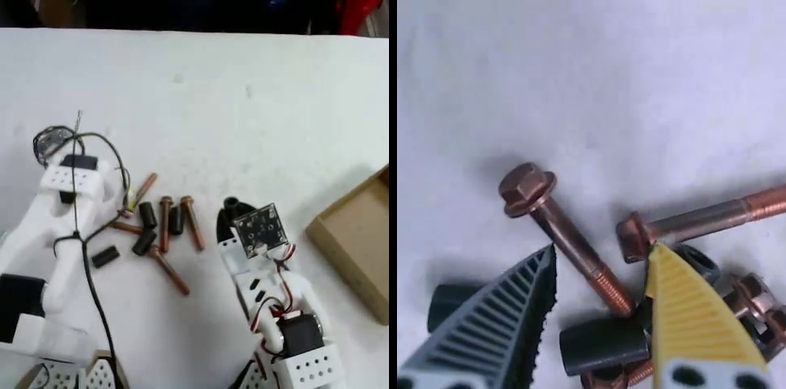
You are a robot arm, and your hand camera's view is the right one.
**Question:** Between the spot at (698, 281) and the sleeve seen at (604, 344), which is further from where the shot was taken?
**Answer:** The sleeve seen at (604, 344) is further.

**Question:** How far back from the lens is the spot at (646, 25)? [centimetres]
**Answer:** Looks like 11.4 centimetres.

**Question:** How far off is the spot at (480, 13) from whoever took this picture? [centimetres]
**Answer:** It's 10.9 centimetres away.

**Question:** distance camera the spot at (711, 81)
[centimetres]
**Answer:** About 12.1 centimetres from the camera.

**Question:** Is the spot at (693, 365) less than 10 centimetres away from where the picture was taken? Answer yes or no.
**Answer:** yes

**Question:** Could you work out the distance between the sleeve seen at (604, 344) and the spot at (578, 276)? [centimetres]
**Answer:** About 2.8 centimetres apart.

